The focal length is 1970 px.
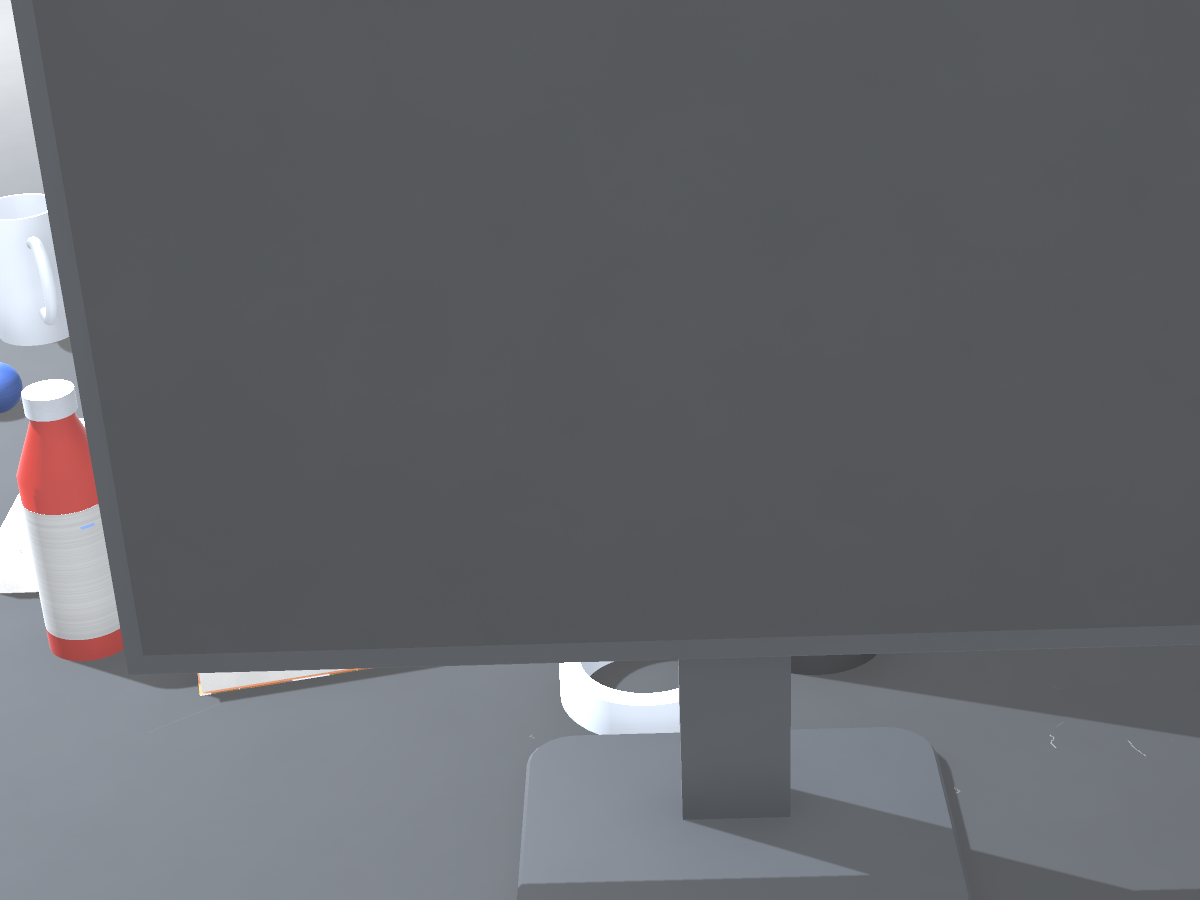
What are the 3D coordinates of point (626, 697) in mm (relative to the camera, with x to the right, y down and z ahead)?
(15, 136, 1087)

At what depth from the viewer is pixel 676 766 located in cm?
105.2

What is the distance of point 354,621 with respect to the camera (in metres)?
0.947

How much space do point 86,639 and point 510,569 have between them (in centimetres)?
36.8

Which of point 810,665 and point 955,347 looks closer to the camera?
point 955,347

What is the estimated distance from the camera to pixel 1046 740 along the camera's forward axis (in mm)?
1076

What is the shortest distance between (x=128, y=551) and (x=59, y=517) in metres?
0.232

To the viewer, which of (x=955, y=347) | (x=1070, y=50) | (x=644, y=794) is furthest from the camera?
(x=644, y=794)

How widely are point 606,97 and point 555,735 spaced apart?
409 millimetres

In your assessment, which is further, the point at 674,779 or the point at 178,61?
the point at 674,779

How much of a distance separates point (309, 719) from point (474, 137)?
419mm

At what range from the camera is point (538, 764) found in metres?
1.058

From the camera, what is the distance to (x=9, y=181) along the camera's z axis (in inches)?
79.41

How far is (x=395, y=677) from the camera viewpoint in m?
1.159

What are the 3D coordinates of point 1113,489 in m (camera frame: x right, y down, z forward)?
(0.237, 0.018, 0.911)

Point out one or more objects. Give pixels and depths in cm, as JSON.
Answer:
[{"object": "mug", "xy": [29, 274], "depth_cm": 160.2}]

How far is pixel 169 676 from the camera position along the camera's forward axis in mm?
1170

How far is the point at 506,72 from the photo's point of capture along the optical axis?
82.6 centimetres
